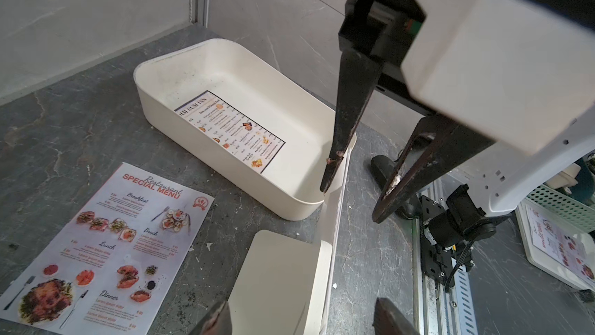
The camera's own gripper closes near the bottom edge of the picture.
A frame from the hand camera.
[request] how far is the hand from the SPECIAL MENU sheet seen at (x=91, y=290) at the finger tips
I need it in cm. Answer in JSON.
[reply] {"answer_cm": 29.4}
